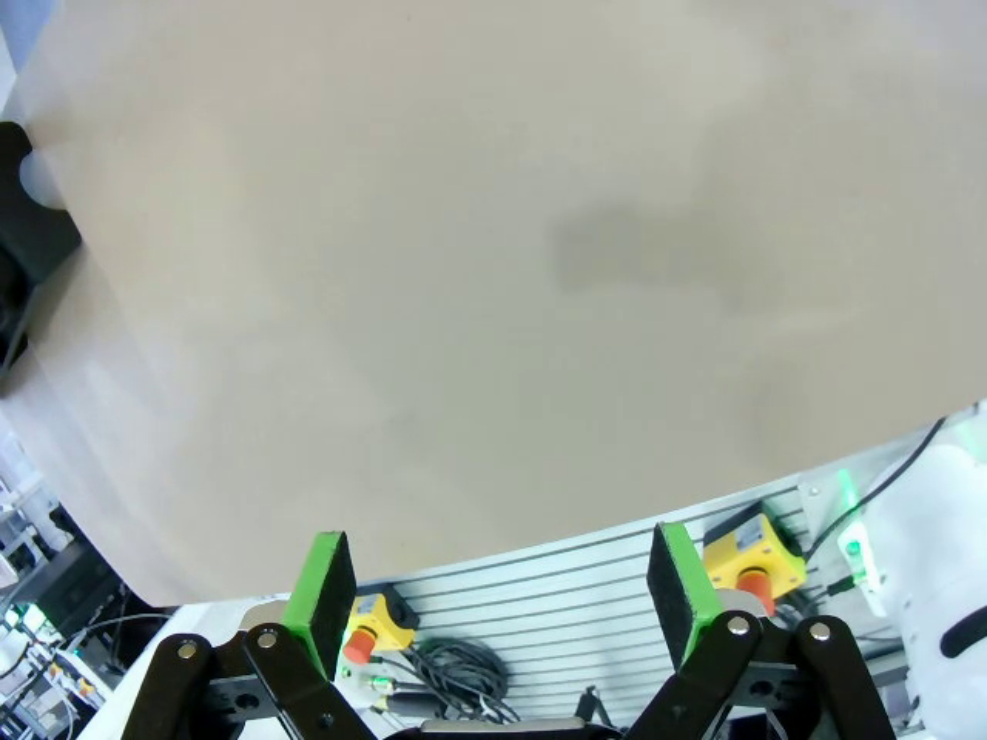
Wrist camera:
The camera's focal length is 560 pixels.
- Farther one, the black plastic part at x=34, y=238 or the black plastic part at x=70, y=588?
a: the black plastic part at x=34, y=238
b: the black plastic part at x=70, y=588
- b
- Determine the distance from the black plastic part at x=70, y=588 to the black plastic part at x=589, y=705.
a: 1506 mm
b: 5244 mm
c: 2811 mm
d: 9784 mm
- c
